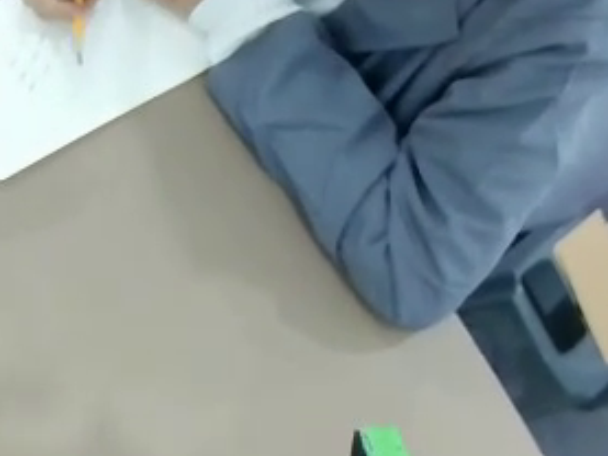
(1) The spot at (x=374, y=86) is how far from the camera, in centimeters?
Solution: 62.6 cm.
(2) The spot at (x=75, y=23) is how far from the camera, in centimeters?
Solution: 58.4 cm.
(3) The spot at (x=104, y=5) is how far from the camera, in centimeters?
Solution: 60.4 cm.
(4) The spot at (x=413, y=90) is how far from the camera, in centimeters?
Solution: 58.8 cm.
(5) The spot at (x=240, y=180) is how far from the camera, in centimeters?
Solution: 60.6 cm.
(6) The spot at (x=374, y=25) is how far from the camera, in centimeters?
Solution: 59.5 cm.
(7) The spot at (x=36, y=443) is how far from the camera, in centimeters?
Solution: 49.6 cm.
